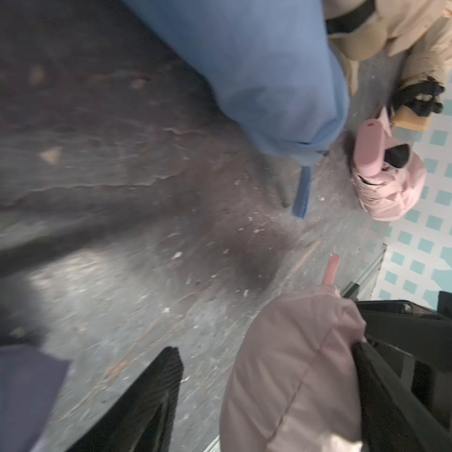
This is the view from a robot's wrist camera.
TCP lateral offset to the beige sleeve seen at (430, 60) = Right 21.9 centimeters
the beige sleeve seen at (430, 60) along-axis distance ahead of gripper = 31.6 centimeters
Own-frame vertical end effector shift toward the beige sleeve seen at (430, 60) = Up
